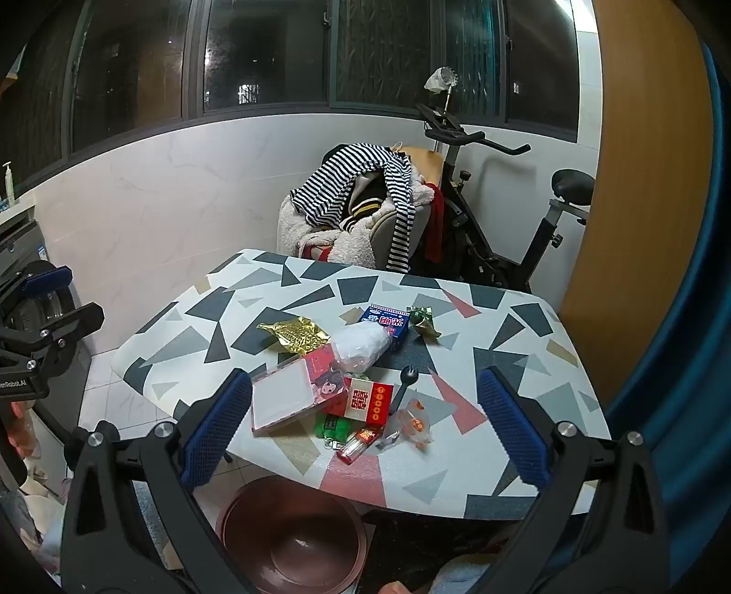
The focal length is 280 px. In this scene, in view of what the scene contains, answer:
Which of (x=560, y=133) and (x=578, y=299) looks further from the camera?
(x=560, y=133)

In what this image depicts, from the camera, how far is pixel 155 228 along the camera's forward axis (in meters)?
1.00

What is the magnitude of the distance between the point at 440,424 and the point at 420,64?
6.738ft

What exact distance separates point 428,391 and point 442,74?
176.5cm

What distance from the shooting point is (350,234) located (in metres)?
0.94

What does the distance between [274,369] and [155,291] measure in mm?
1165

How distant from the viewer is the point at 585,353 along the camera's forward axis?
56.4 cm

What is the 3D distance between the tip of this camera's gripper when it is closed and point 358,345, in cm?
27.8

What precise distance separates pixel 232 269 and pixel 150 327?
0.31 meters

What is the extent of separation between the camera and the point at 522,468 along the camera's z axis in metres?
0.07

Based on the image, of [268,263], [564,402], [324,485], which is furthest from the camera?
[268,263]

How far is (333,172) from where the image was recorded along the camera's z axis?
1055mm

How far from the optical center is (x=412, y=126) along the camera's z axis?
1.43 metres

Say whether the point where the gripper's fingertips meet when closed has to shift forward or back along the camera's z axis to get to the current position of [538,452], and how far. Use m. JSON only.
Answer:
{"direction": "back", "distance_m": 0.068}

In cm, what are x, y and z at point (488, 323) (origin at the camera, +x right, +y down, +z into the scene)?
(26.9, 6.7, 57.5)

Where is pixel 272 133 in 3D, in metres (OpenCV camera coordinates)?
(-0.430, -0.729, 1.090)

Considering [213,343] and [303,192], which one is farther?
[303,192]

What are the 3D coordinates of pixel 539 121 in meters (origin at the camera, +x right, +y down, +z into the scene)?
(0.874, -0.860, 1.017)

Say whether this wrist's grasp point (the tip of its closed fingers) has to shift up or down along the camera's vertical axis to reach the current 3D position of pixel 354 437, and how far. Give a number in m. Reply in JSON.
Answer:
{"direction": "down", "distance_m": 0.157}

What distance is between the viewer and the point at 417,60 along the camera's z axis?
1.40m

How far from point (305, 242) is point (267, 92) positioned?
86.5 centimetres

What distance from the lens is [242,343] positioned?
19.82 inches

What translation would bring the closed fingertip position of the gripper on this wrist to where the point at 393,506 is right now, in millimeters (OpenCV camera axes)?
(32, 221, 138)

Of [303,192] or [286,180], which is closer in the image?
[303,192]

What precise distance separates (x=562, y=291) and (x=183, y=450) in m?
1.42

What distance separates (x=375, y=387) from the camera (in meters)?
0.36

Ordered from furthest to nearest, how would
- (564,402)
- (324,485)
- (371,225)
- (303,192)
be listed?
(303,192) → (371,225) → (564,402) → (324,485)
